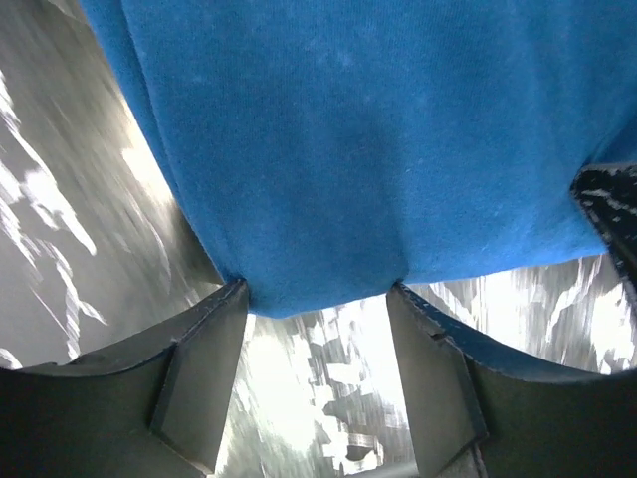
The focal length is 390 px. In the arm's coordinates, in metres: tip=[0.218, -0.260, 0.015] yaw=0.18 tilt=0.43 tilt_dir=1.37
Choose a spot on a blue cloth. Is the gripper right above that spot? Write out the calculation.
Blue cloth: at (348, 148)
Spot straight below the gripper: (315, 292)
Offset right in the picture ≈ 0.010 m
Offset up in the picture ≈ 0.056 m
Picture right, in the arm's axes = (cos(yaw), sin(yaw)) = (cos(0.18), sin(0.18)) = (0.984, 0.179)
Picture up, in the arm's axes = (-sin(yaw), cos(yaw)) = (-0.179, 0.984)
Move = offset right × picture right + offset up × picture up = 0.010 × (0.984, 0.179) + 0.056 × (-0.179, 0.984) = (0.000, 0.057) m
New position = tip + move = (0.218, -0.260) + (0.000, 0.057) = (0.218, -0.203) m
Length of the move = √(0.000² + 0.057²) = 0.057 m
Lined up (within 0.02 m)? 0.057 ≥ 0.02, so no
